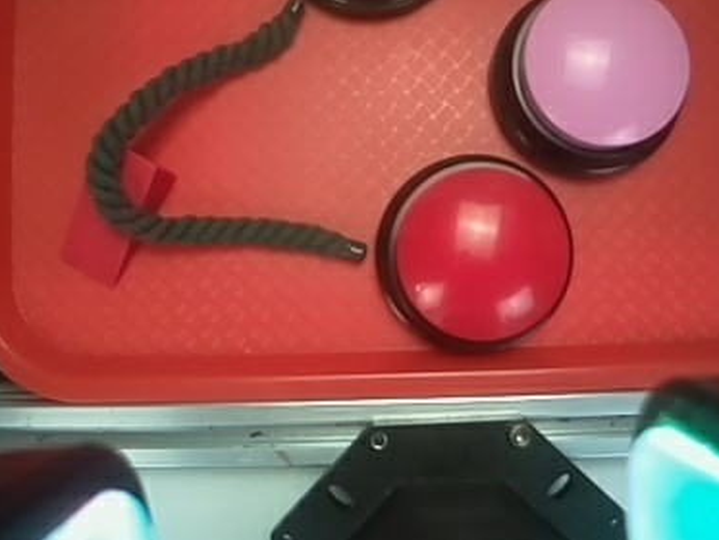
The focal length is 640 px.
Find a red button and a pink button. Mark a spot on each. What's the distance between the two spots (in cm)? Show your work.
Red button: at (480, 253), depth: about 25.9 cm
Pink button: at (602, 64), depth: about 25.9 cm
Difference in the image plane: about 9.2 cm
Depth difference = 25.9 - 25.9 = 0.0 cm
Straight-line distance = sqrt(difference in the image plane^2 + depth difference^2) = sqrt(9.2^2 + 0.0^2) = 9.2 cm
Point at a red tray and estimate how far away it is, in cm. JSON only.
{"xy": [199, 323], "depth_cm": 28.7}
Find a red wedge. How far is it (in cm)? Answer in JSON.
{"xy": [101, 247], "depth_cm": 28.1}
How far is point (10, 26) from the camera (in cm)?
28.8
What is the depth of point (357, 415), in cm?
28.8
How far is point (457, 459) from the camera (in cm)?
27.4
